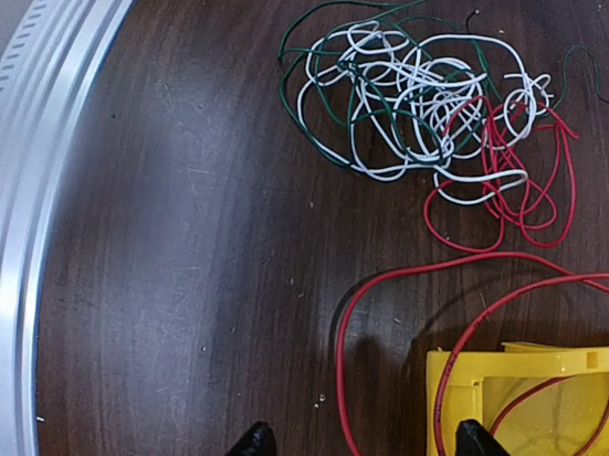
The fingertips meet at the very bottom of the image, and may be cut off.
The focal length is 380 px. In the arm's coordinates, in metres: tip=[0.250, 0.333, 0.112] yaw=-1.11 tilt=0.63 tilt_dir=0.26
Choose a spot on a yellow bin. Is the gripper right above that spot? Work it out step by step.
Yellow bin: at (550, 425)
Spot straight below the gripper: (338, 383)
Gap right in the picture ≈ 0.131 m
Gap up in the picture ≈ -0.042 m
Picture right, in the arm's axes = (cos(yaw), sin(yaw)) = (cos(-1.11), sin(-1.11)) = (0.445, -0.896)
Picture up, in the arm's axes = (-sin(yaw), cos(yaw)) = (0.896, 0.445)
Move = gap right × picture right + gap up × picture up = 0.131 × (0.445, -0.896) + (-0.042) × (0.896, 0.445) = (0.021, -0.136) m
New position = tip + move = (0.250, 0.333) + (0.021, -0.136) = (0.271, 0.197) m
Distance to move = √(0.021² + (-0.136)²) = 0.138 m
Lined up (within 0.02 m)? 0.138 ≥ 0.02, so no
